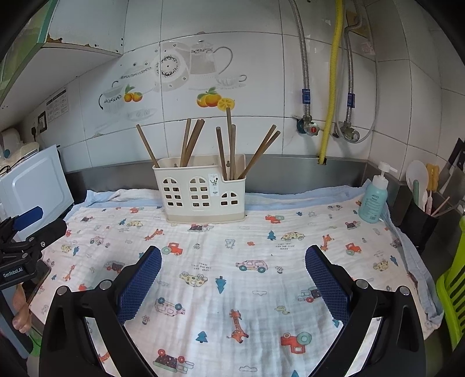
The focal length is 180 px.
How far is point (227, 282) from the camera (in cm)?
27.0
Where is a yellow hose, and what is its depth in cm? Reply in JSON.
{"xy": [333, 74], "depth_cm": 31.2}
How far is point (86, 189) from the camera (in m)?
0.523
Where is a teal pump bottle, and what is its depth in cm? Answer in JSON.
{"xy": [375, 198], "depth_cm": 34.6}
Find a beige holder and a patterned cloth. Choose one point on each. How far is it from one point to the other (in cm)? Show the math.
Beige holder: at (196, 194), depth ~ 37.2 cm
Patterned cloth: at (233, 302), depth ~ 23.8 cm
Gap in the image plane ~ 18.3 cm
Depth gap = 37.2 - 23.8 = 13.4 cm
Total distance = sqrt(gap in the image plane**2 + depth gap**2) = sqrt(18.3**2 + 13.4**2) = 22.7 cm
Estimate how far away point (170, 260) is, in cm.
31.3
